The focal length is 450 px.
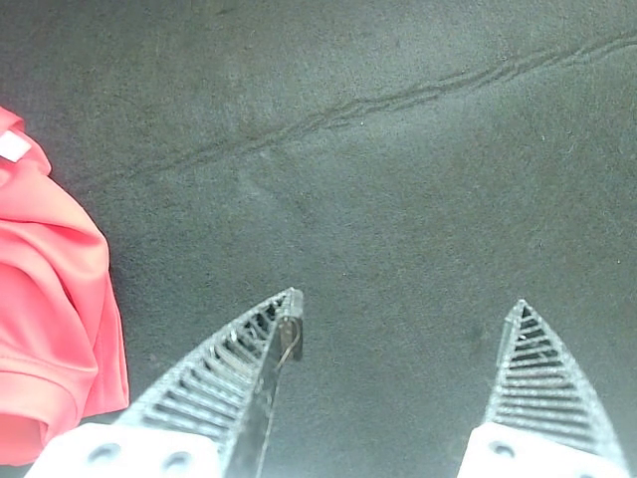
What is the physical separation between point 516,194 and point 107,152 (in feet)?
0.962

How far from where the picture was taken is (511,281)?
324 mm

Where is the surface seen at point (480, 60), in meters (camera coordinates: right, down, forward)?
(0.132, -0.138, 0.360)

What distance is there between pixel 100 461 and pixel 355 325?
0.788ft

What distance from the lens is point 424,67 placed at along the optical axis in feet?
1.156

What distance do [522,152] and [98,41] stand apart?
323mm

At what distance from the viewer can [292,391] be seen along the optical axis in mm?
290

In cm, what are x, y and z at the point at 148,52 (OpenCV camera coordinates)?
(-11.9, -13.0, 32.6)

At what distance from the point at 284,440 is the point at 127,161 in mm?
209

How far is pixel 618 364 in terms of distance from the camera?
321 mm

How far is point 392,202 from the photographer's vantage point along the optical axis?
32.5cm

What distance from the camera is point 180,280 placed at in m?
0.295

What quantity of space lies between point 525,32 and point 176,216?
31.4cm

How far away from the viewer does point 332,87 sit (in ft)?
1.112

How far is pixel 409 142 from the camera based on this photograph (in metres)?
0.337

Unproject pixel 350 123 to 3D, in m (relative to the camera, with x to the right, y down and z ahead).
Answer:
(0.027, -0.081, 0.334)

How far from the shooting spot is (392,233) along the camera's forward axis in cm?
32.0

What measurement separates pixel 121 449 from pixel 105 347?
0.216 m
